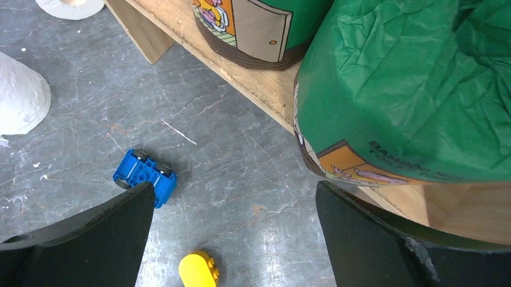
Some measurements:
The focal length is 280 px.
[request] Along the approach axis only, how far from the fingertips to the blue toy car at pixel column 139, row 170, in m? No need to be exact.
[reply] It's 0.15 meters.
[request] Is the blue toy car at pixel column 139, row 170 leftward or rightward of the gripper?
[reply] Left, no doubt.
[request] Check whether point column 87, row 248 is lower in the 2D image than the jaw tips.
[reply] Yes.
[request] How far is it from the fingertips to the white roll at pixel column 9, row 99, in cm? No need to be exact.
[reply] About 40 centimeters straight-line.
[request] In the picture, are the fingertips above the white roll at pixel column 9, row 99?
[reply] No.
